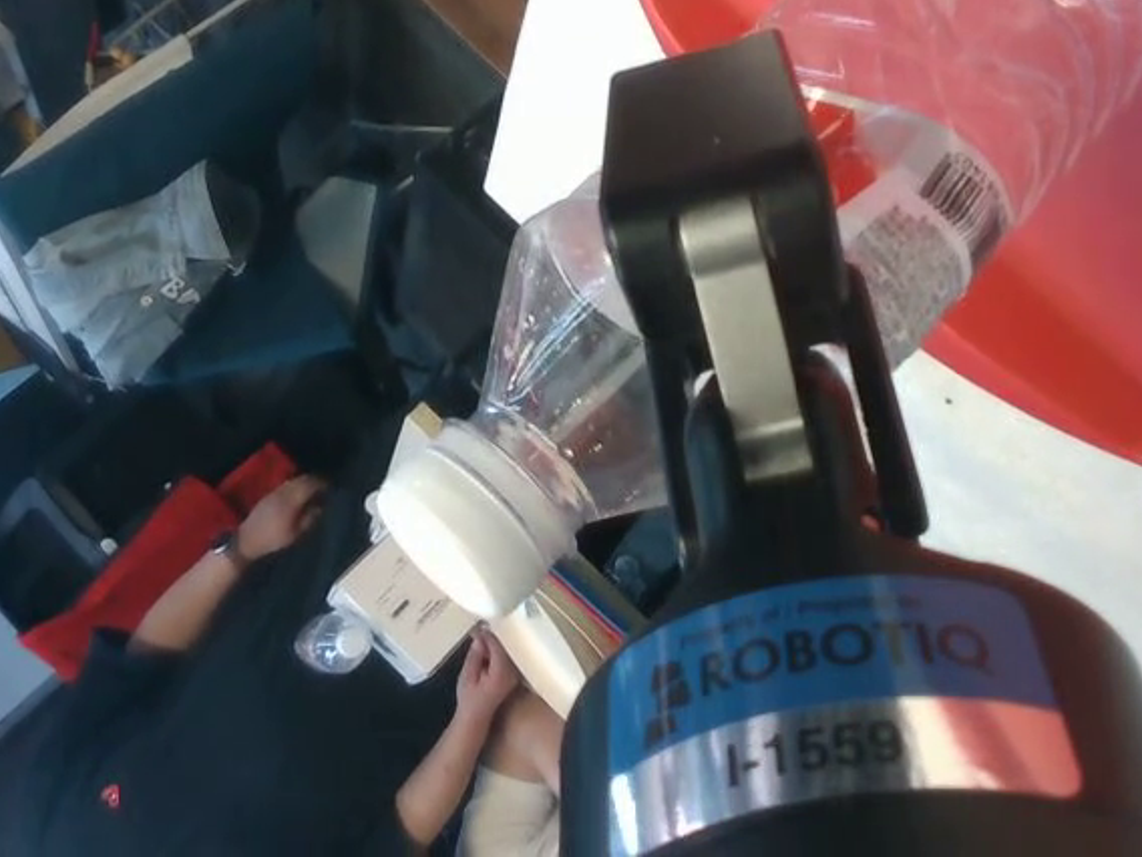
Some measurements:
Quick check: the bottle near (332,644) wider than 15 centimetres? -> no
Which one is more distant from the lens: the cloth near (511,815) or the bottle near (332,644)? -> the cloth
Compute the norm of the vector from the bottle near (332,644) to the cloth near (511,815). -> around 20.6 inches
